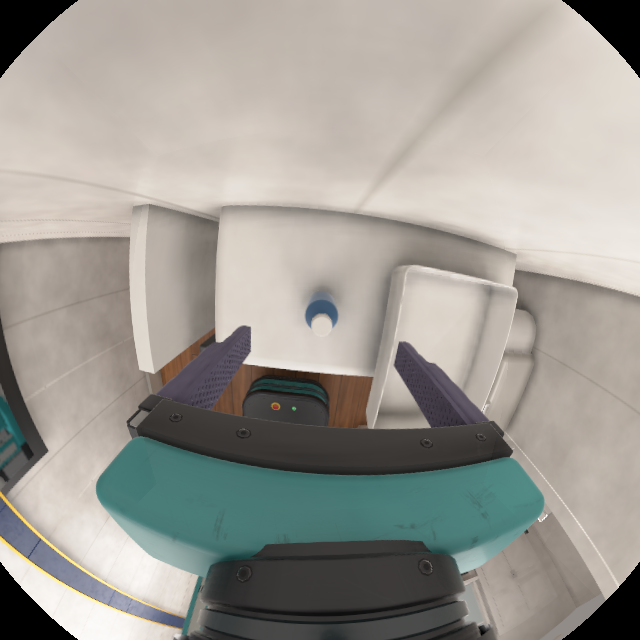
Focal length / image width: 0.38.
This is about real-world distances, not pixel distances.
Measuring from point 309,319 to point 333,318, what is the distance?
30 millimetres

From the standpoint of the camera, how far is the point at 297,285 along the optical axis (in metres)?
0.39

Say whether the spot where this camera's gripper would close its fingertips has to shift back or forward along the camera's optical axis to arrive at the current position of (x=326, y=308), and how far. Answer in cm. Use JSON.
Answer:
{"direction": "forward", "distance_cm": 9.0}

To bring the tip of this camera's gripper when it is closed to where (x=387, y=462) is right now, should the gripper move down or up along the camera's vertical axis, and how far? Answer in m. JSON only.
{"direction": "down", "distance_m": 0.017}

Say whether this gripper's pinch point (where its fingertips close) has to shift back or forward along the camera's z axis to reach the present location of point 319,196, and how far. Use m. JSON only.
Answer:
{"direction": "forward", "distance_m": 0.066}

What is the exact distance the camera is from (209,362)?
0.418 ft

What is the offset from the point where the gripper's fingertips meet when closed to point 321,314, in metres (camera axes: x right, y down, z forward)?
(-0.002, -0.030, 0.067)

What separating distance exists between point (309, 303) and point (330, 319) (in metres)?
0.06

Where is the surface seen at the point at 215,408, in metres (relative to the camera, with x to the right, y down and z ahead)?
(-0.741, 0.628, 1.528)

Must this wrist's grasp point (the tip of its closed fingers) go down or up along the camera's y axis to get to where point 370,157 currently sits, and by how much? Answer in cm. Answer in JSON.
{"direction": "up", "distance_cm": 13.7}

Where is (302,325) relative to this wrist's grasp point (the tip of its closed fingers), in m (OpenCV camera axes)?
(-0.033, -0.014, 0.199)

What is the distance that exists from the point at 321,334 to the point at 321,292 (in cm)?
11.3

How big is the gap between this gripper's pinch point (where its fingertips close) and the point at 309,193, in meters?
0.18

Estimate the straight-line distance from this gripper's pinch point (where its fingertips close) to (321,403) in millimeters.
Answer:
1070

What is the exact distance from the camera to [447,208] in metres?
0.22

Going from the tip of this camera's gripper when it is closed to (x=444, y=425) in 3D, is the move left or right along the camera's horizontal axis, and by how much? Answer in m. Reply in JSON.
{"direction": "right", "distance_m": 0.064}

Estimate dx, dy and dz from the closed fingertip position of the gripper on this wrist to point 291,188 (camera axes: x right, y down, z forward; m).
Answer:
(-0.036, -0.173, 0.038)

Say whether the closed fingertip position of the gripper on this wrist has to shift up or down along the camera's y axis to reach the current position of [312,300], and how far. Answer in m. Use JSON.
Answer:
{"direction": "up", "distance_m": 0.050}

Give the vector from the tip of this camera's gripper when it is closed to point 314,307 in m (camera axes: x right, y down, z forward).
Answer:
(-0.011, -0.039, 0.093)

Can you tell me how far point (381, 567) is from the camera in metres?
0.02
